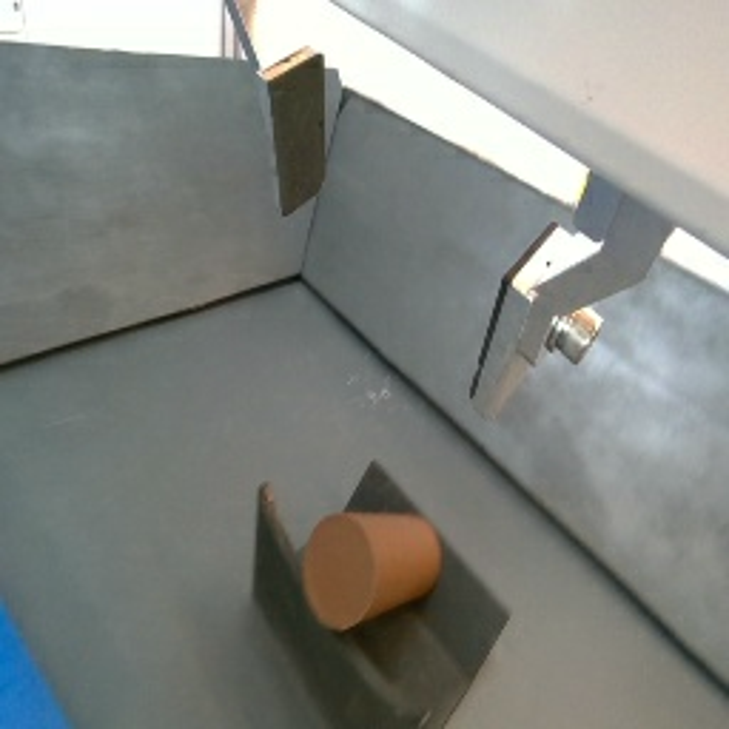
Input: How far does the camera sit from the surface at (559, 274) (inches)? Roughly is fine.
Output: 4
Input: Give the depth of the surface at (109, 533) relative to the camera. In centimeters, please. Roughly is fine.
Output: 30
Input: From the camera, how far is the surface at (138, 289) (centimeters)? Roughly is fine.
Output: 44
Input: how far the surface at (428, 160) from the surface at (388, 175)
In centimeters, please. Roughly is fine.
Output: 5
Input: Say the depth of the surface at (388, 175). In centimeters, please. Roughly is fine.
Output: 55
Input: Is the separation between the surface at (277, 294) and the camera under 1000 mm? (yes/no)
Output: yes
